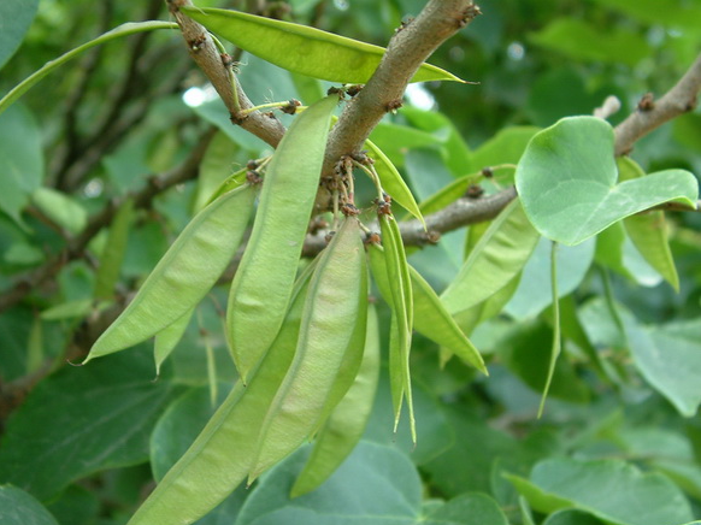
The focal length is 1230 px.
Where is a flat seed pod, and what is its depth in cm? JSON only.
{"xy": [277, 237], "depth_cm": 30.7}
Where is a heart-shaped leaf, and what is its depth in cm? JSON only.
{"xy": [587, 182], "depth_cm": 35.9}
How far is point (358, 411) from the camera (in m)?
0.368
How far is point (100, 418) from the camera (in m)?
0.468
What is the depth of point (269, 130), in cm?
32.9
